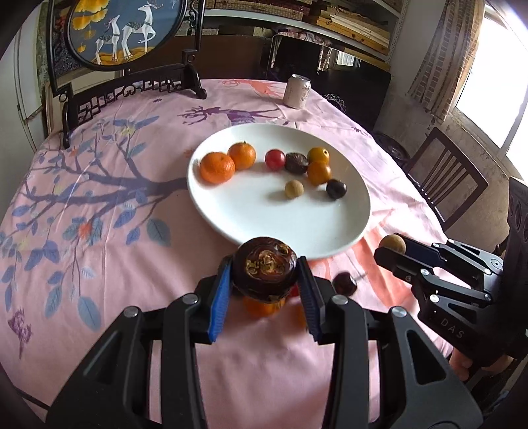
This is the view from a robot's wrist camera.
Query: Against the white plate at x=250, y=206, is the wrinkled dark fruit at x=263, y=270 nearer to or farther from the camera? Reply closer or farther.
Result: Closer.
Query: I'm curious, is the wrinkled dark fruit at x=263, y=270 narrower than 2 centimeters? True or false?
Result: False.
